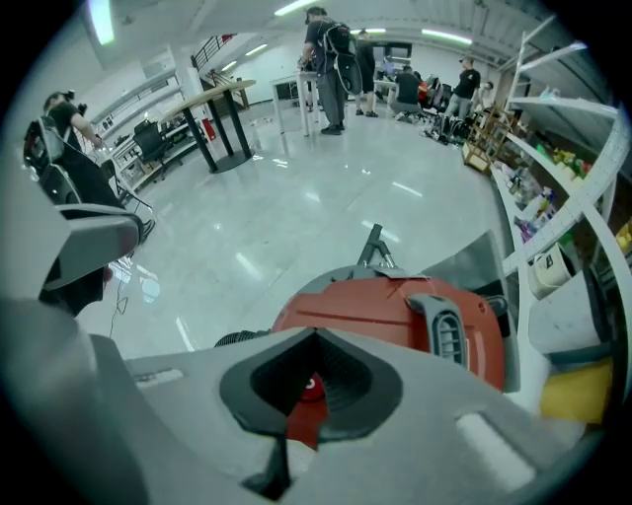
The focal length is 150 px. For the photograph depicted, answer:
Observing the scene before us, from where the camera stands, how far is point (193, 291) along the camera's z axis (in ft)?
1.972

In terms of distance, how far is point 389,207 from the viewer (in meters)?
0.795

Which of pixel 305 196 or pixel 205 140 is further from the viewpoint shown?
pixel 205 140

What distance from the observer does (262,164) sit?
3.994 feet

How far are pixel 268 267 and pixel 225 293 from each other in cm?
22.6

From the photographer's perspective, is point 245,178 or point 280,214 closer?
point 280,214

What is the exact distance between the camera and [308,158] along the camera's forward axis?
1193 mm

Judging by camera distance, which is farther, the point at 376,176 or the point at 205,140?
the point at 205,140

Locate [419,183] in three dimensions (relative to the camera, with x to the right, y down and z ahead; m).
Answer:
(0.739, -0.522, 0.920)

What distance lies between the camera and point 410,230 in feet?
2.299

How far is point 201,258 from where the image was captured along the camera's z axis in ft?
2.299

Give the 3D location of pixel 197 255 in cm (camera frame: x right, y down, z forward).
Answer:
(-68.4, 0.7, 71.3)

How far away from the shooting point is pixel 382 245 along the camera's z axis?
1.968 ft

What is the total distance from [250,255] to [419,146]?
2115 mm

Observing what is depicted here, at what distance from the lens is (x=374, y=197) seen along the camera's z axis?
84.6 cm

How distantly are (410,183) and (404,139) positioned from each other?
116.7 cm

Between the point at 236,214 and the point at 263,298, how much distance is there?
0.597 metres
